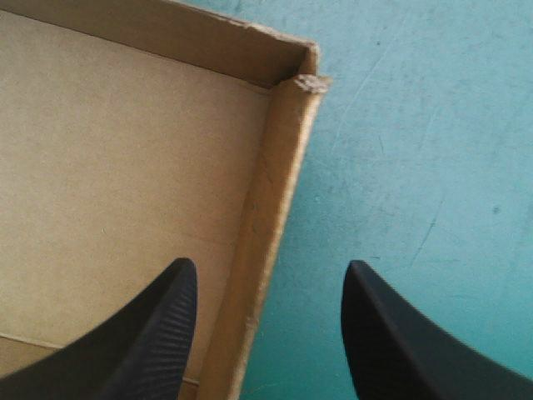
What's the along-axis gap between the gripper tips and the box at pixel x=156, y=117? 11.7 cm
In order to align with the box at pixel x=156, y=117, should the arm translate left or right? left
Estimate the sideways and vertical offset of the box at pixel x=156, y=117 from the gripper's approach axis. left: 6.1 cm, up: 2.7 cm
